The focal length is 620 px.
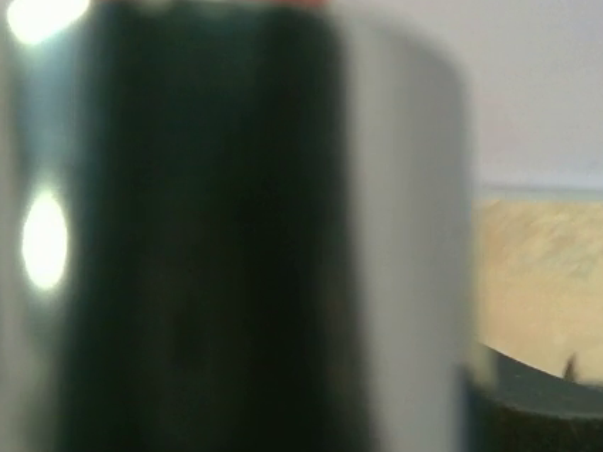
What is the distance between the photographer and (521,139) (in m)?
0.548

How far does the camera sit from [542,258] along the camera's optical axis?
0.494 meters

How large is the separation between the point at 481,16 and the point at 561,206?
0.554 ft

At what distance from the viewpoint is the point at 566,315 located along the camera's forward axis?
456 mm

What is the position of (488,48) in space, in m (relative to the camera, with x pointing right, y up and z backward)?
(0.142, 0.137, -0.498)

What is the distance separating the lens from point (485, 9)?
47.7 centimetres

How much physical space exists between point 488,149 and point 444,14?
13.2 cm

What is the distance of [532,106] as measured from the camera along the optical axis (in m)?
0.528

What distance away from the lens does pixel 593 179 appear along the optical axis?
564 millimetres

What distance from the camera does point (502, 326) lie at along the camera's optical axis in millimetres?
452

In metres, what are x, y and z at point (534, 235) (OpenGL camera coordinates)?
(0.179, -0.007, -0.513)

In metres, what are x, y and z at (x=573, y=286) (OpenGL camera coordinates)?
(0.192, -0.043, -0.473)

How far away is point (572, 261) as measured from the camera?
1.611 ft

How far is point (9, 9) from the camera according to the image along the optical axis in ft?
1.680
